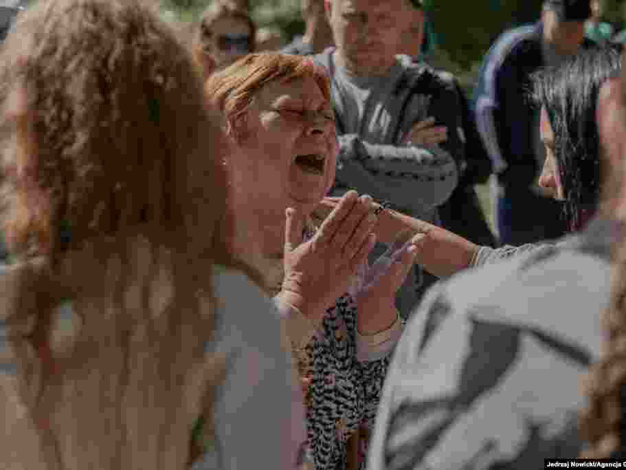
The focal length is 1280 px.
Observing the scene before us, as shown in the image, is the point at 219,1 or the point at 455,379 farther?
the point at 219,1

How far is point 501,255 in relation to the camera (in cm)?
346

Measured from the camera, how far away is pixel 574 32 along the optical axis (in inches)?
272

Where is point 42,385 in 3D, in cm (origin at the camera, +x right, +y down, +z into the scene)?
(-40, 22, 192)

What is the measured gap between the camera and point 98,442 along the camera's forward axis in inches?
76.6

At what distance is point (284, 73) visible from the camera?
370cm

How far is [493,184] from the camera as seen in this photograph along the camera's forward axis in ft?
24.4

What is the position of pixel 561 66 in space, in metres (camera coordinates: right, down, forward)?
(0.63, -0.43, 3.24)

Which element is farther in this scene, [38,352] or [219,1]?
[219,1]

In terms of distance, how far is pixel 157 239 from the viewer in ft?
6.33

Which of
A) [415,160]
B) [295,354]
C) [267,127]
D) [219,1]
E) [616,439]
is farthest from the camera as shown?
[219,1]

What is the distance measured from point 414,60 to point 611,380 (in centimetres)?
427

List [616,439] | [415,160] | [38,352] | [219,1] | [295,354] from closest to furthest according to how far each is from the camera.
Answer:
1. [616,439]
2. [38,352]
3. [295,354]
4. [415,160]
5. [219,1]

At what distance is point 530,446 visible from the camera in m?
1.61

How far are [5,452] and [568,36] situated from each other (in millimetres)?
5415

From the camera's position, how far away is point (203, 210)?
198 centimetres

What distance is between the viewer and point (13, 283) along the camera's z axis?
1.91m

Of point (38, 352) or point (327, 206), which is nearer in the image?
point (38, 352)

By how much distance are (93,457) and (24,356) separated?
0.19 metres

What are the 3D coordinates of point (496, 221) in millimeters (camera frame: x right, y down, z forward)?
(1051, -75, 7343)

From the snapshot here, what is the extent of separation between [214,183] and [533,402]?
664 millimetres

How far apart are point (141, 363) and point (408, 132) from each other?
337cm

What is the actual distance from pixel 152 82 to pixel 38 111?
7.0 inches
